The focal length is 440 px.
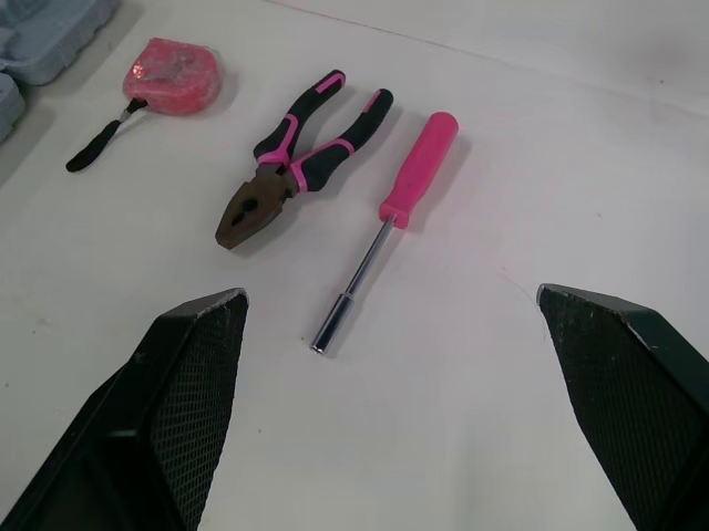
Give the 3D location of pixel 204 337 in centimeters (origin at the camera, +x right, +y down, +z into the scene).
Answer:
(-2.7, 1.2, 7.6)

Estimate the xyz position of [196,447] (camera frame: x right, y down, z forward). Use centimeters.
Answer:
(-2.6, 2.9, 7.0)

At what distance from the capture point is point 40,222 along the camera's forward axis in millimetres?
246

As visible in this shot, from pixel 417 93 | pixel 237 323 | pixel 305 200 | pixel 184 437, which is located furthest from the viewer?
pixel 417 93

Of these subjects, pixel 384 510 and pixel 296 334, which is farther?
pixel 296 334

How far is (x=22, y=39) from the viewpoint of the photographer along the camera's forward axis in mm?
311

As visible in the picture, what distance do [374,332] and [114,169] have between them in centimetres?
19.0

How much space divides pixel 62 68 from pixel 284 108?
0.165m

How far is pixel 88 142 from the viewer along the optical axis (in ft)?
0.908

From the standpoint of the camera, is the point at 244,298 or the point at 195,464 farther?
the point at 244,298

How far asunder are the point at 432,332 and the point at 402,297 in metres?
0.025

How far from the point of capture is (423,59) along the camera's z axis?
0.330m

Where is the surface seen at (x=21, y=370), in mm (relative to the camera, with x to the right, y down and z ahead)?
(-161, 50, 207)

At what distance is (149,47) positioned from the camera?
0.307 metres

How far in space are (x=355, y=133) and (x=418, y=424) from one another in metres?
0.176

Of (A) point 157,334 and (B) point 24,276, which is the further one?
(B) point 24,276

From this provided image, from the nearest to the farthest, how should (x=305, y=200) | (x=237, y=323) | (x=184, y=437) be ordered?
(x=184, y=437) < (x=237, y=323) < (x=305, y=200)

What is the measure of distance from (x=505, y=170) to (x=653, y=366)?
23.4cm

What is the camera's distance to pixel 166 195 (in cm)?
25.8

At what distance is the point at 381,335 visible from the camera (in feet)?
0.734

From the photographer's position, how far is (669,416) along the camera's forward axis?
0.201ft

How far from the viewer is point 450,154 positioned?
0.929ft

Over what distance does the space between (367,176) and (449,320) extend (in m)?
0.103
